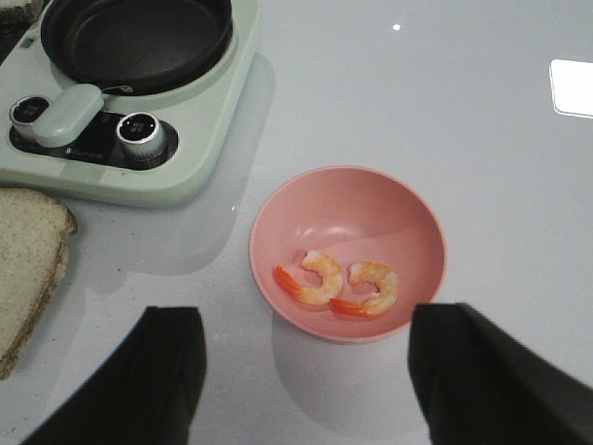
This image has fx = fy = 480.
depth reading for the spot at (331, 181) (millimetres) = 364
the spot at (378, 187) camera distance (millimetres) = 363
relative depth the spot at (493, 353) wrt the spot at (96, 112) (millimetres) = -265
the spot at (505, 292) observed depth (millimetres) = 371
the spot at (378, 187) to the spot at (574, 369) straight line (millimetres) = 187
